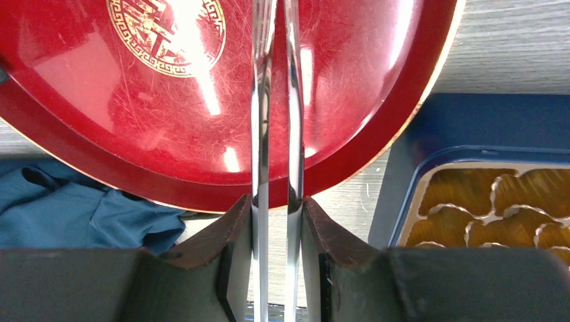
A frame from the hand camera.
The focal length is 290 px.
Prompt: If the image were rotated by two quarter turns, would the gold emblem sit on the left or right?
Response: right

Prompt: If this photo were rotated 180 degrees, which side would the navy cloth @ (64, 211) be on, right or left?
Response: right

